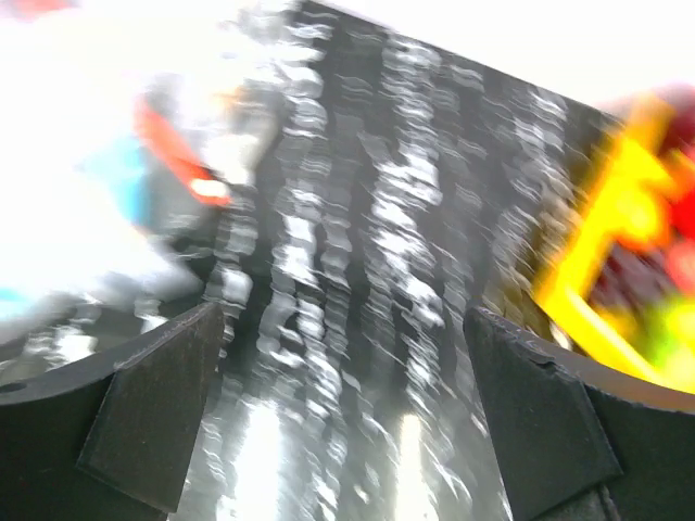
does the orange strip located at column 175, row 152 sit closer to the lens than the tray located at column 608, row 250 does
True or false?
True
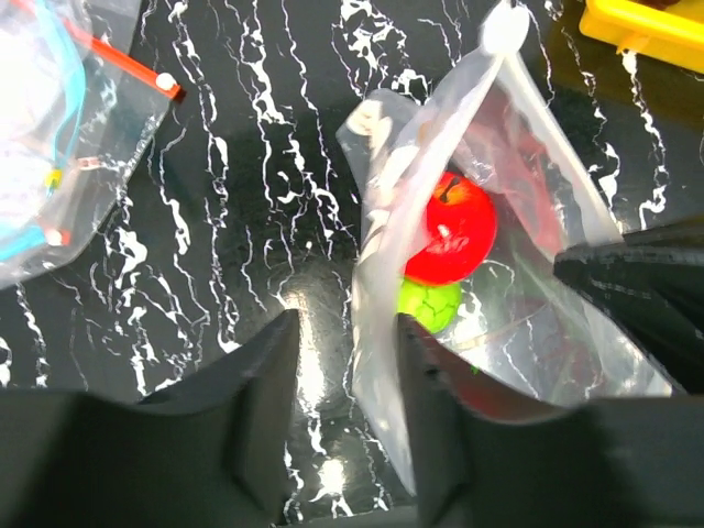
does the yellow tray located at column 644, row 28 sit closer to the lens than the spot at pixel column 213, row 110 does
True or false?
True
